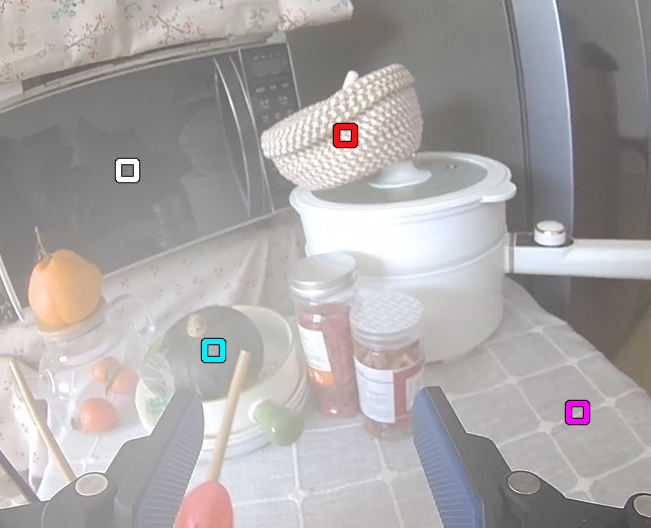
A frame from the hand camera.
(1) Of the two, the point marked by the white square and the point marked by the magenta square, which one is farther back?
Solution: point marked by the white square
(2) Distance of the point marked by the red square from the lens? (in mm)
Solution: 399
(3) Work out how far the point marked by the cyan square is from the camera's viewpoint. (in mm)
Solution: 360
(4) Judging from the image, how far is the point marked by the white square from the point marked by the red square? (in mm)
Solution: 284
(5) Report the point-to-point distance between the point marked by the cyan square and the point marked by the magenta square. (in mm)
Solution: 332
